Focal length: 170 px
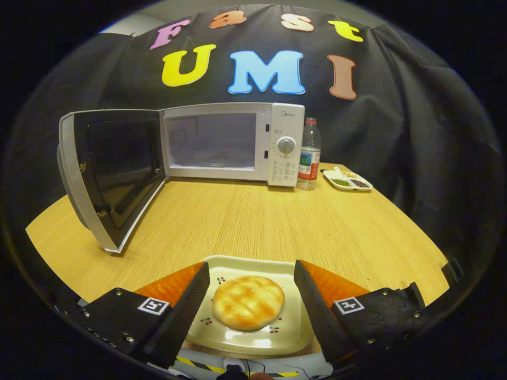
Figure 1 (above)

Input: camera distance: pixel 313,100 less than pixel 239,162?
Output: No
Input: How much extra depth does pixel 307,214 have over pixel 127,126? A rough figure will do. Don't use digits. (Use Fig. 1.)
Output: Twelve centimetres
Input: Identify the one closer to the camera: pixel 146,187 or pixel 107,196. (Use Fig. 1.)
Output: Pixel 107,196
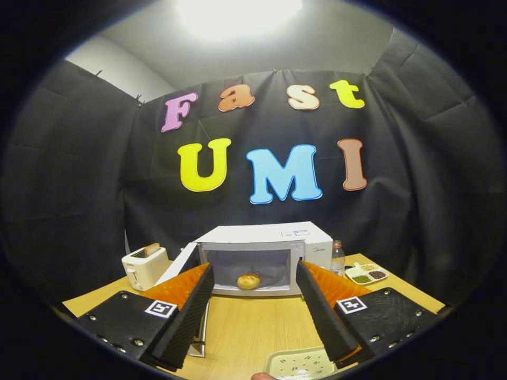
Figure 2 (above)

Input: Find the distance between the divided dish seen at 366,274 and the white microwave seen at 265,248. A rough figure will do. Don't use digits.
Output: Forty-five centimetres
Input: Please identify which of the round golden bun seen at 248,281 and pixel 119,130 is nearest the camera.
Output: The round golden bun seen at 248,281
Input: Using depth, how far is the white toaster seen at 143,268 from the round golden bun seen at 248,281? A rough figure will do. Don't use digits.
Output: Thirty-six centimetres
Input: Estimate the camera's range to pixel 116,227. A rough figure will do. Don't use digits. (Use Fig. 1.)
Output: Twenty centimetres
